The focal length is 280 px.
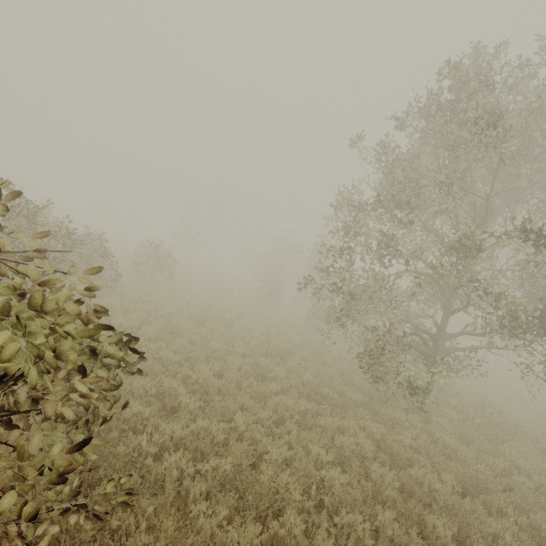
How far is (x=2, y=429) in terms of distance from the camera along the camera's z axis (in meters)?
2.11

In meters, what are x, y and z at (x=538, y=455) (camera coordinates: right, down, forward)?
(8.34, 5.73, 8.83)

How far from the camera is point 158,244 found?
18.6 meters

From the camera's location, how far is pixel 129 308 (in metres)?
12.1

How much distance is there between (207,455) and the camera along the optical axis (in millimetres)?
5166

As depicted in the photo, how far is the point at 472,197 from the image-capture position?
9.01 metres

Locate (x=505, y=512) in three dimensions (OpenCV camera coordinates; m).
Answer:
(4.95, 5.09, 5.98)

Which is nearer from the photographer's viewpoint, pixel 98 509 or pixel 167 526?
pixel 98 509

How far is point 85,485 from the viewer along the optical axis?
13.2 ft

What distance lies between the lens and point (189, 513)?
13.9ft

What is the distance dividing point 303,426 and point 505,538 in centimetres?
414

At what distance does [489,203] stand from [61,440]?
10700 millimetres

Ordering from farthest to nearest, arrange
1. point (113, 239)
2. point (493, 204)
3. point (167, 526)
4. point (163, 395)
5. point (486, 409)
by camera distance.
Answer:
1. point (113, 239)
2. point (486, 409)
3. point (493, 204)
4. point (163, 395)
5. point (167, 526)

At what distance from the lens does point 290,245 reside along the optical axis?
34.7 m

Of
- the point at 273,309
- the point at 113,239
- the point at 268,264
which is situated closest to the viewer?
the point at 273,309

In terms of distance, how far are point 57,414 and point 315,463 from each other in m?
4.80

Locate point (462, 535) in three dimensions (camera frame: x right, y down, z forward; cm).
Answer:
(338, 468, 501)

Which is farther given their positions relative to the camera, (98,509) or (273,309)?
(273,309)

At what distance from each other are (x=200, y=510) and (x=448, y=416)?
31.3 ft

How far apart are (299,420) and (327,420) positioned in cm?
83

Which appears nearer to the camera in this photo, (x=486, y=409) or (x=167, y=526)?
(x=167, y=526)

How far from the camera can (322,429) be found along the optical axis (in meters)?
7.18
